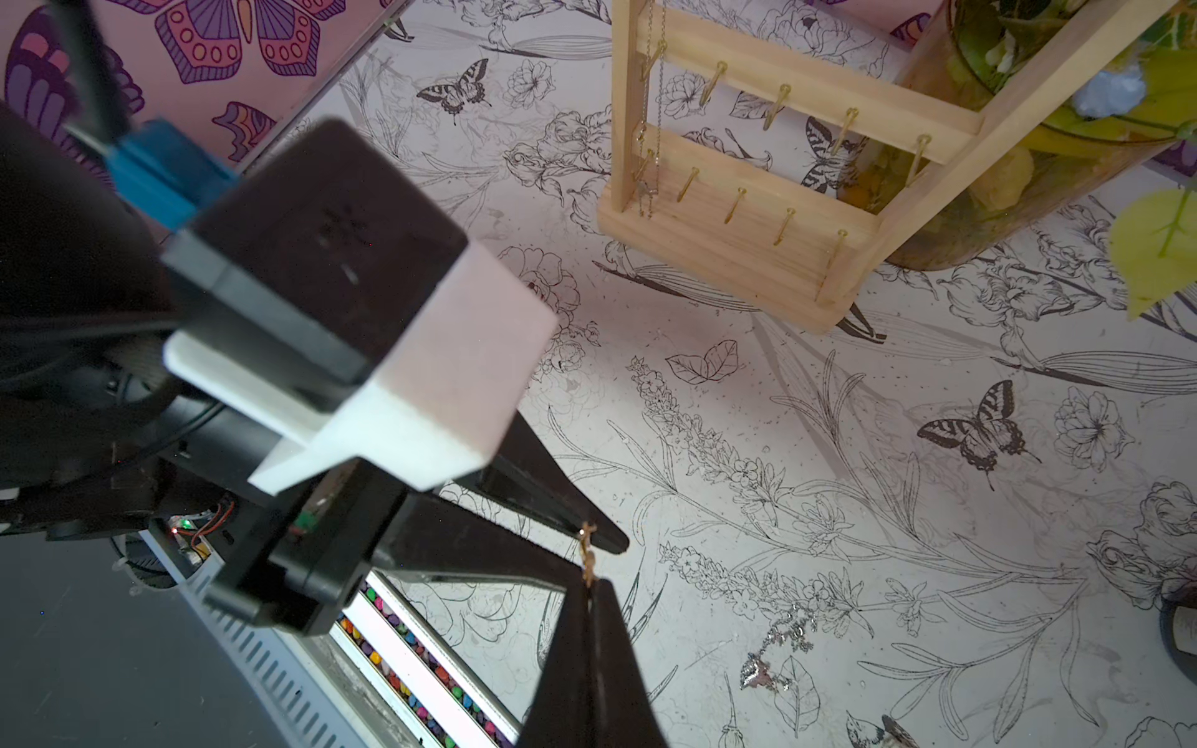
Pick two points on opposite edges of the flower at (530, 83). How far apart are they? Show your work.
Real size: about 6.2 cm
Opposite edges: (509, 104), (548, 66)
Apparent size = sqrt((548 - 509)^2 + (104 - 66)^2) = 54 px
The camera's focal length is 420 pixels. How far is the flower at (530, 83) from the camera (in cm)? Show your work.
Distance = focal length * real size / apparent size = 420 * 6.2 / 54 = 48.2 cm
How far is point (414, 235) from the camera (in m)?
0.07
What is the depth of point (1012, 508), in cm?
34.1
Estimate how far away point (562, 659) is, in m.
0.07
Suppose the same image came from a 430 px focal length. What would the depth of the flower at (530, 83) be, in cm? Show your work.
Distance = focal length * real size / apparent size = 430 * 6.2 / 54 = 49.4 cm
